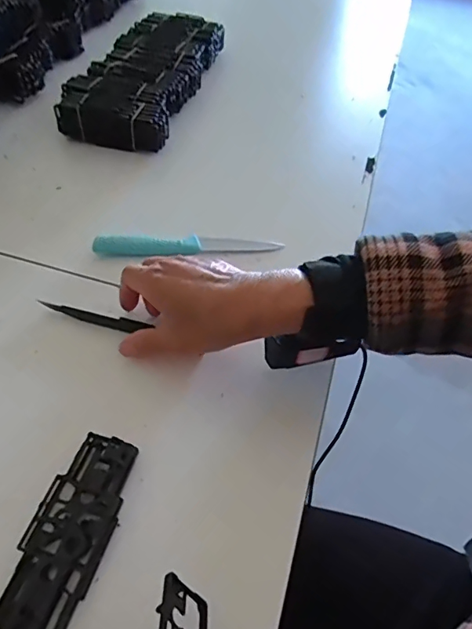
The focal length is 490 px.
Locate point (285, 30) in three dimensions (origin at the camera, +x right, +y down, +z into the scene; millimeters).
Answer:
(137, -779, 1346)

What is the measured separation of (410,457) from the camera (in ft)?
3.851

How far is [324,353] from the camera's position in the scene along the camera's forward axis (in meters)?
0.374

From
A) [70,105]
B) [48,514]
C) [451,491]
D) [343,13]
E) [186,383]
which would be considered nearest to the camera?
[48,514]

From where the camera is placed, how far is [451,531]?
3.806 ft

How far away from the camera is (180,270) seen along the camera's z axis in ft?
1.181

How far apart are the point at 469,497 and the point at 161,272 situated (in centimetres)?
109.5

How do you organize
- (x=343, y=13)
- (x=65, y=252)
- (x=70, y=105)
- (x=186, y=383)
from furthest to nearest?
(x=343, y=13), (x=70, y=105), (x=65, y=252), (x=186, y=383)

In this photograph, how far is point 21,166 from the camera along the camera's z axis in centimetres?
56.7

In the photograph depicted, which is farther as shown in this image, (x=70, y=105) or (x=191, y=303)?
(x=70, y=105)

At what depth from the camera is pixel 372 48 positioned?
1391 mm

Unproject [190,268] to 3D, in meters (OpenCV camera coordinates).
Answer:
(-0.034, -0.034, 0.362)

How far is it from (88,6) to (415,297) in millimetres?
787

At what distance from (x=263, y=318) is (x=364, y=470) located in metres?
0.999

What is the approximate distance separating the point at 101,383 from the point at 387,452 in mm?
965

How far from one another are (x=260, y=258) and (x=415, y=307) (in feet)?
0.679

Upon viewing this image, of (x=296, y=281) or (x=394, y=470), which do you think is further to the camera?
(x=394, y=470)

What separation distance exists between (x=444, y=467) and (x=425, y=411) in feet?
0.484

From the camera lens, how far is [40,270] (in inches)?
17.70

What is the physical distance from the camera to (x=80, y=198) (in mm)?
537

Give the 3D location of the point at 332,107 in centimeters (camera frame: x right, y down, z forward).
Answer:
(30.2, -64.6, 152.8)

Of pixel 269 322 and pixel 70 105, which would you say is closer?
pixel 269 322

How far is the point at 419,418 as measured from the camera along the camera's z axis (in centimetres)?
114.4
